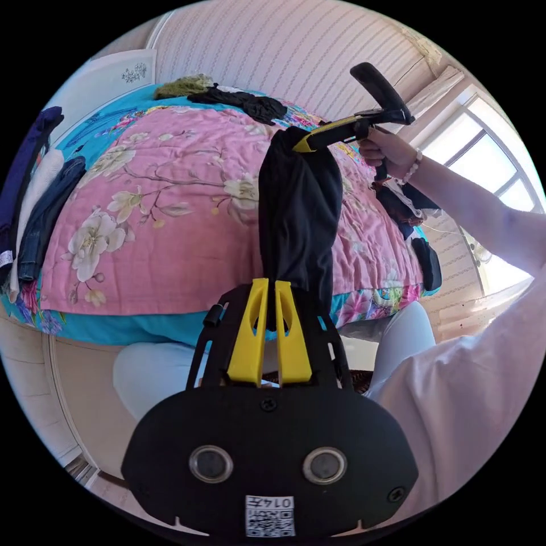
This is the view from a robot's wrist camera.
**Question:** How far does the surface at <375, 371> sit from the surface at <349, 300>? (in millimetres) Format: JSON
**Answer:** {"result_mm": 233}

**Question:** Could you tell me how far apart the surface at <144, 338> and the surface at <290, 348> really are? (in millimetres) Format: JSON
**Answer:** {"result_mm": 276}

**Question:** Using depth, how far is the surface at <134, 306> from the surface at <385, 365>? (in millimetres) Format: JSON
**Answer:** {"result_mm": 563}

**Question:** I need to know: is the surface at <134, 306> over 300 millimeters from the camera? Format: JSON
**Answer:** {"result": false}

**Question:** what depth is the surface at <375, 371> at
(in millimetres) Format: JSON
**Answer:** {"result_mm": 360}

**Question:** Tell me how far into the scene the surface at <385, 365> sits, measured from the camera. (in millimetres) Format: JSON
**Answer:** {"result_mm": 333}

